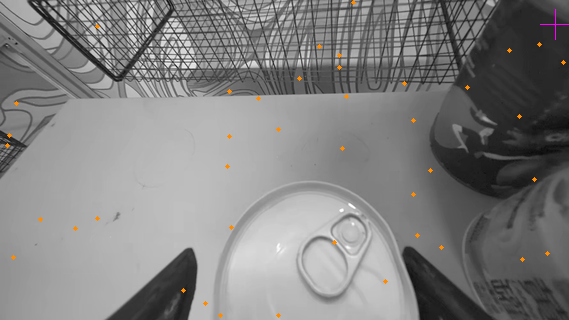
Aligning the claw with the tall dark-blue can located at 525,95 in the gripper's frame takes ten centimetres to the right and six centimetres up.
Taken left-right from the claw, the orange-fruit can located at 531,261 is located nine centimetres to the right.
